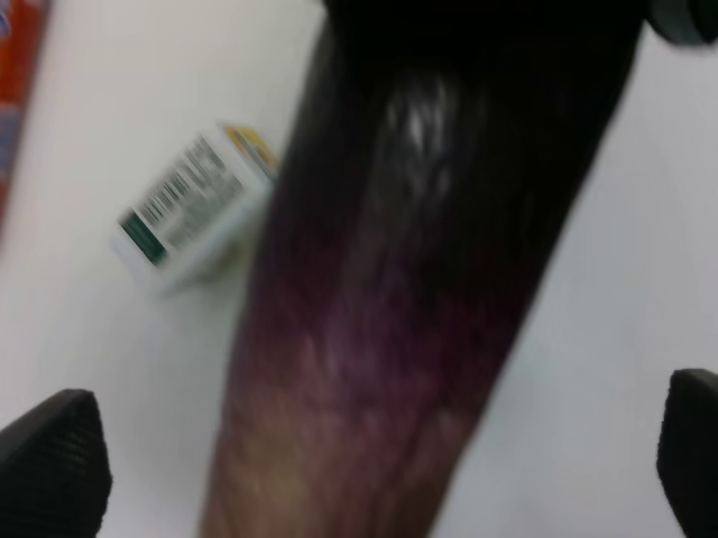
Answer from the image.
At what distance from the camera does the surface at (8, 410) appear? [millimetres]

roughly 389 mm

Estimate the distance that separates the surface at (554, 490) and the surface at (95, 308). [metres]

roughly 0.25 m

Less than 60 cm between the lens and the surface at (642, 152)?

yes

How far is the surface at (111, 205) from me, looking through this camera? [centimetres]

roughly 35 cm

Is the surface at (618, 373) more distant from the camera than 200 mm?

yes

